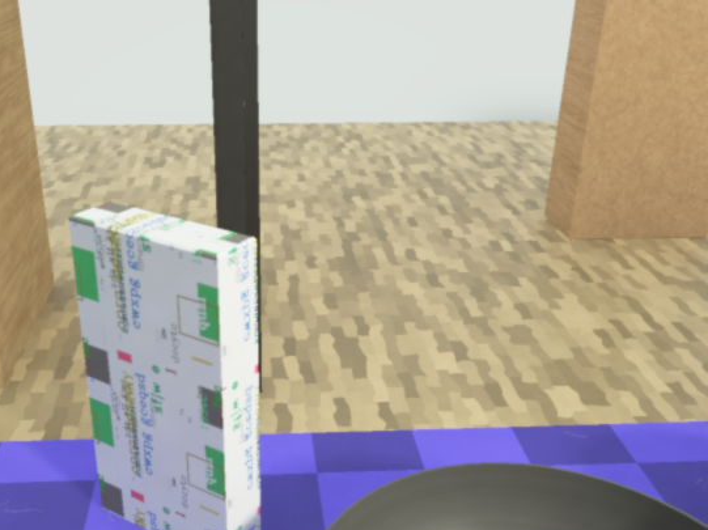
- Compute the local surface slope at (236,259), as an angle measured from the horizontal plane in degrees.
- Roughly 90°
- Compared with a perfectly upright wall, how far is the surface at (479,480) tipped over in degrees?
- Roughly 6°
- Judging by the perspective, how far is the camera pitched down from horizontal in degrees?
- Roughly 22°
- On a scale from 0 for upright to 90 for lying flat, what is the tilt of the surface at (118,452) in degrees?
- Roughly 0°
